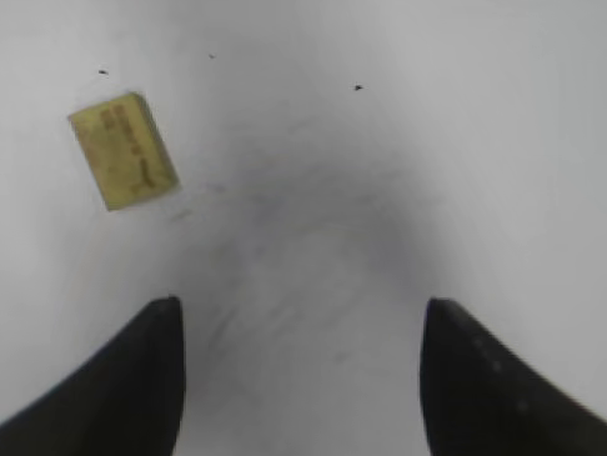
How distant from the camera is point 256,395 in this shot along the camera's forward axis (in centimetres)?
21.3

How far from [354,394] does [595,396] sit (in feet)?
0.311

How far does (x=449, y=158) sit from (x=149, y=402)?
0.494 feet

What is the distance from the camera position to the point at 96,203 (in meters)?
0.193

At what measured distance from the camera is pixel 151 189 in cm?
18.5

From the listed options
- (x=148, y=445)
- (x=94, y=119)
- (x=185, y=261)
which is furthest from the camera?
(x=185, y=261)

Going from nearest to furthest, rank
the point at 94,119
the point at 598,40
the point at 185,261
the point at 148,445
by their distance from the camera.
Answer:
1. the point at 148,445
2. the point at 94,119
3. the point at 185,261
4. the point at 598,40

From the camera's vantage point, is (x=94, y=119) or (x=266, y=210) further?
(x=266, y=210)

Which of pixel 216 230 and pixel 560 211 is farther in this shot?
pixel 560 211

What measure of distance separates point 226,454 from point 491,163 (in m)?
0.136

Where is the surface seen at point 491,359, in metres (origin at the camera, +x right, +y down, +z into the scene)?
(0.028, 0.020, 0.096)

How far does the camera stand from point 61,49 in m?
0.185

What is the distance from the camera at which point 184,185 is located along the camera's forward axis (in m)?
0.198

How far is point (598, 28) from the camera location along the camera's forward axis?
22.3cm

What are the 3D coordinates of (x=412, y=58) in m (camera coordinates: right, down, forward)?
(0.038, -0.059, 0.210)

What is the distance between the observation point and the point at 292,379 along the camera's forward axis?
0.215 m

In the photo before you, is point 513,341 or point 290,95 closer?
point 290,95

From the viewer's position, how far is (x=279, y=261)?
208 mm

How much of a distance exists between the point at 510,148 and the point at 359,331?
85mm

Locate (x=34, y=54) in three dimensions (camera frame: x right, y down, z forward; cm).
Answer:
(-8.2, -5.3, 18.3)

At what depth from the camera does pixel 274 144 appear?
0.666 ft

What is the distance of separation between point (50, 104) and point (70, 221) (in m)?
0.037

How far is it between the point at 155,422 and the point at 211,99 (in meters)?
0.120
